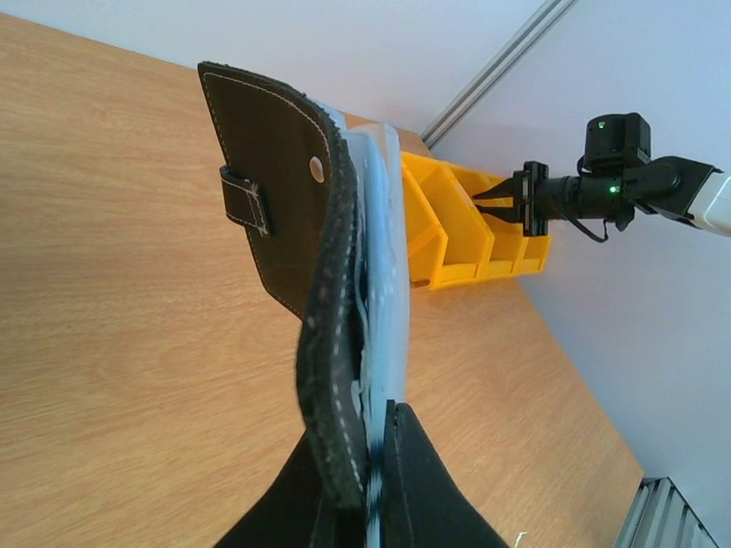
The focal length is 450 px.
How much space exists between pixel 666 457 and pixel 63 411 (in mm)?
820

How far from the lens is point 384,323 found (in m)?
0.08

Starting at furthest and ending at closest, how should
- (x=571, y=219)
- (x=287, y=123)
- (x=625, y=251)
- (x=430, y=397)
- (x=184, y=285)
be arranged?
(x=625, y=251), (x=571, y=219), (x=430, y=397), (x=184, y=285), (x=287, y=123)

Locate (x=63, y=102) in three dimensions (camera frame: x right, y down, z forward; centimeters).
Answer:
(-25.9, -14.6, 38.4)

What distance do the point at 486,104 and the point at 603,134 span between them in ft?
1.10

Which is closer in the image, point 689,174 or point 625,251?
point 689,174

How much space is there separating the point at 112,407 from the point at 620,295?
0.73 m

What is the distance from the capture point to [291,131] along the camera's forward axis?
122 mm

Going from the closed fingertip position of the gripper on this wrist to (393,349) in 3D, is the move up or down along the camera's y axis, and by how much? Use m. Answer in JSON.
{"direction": "up", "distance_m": 0.020}

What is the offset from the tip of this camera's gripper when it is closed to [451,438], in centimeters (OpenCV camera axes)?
(8.9, 13.4, 34.9)

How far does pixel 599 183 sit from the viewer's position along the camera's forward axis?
0.55 meters

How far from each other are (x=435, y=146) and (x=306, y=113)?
2.798 ft

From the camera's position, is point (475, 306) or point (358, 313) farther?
point (475, 306)

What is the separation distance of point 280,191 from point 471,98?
0.80m

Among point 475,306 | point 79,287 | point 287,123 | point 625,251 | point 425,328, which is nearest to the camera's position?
point 287,123

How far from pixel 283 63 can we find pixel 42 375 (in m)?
0.49

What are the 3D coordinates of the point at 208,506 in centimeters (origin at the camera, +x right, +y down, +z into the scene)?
(-9.5, 14.6, 27.4)

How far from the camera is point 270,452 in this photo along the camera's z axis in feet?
1.05

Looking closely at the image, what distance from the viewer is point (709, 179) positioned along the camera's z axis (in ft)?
1.50

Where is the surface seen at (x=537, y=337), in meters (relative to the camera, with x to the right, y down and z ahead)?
(0.277, 0.105, 0.703)

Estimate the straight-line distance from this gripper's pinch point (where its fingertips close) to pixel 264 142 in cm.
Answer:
8.9

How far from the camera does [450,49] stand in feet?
2.40

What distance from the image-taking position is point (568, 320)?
30.45 inches

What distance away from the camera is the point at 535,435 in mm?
542

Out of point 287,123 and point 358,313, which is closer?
point 358,313

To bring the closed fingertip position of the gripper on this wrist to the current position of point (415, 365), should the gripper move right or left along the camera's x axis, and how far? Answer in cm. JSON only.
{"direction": "right", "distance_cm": 5.6}

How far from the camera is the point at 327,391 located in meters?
0.06
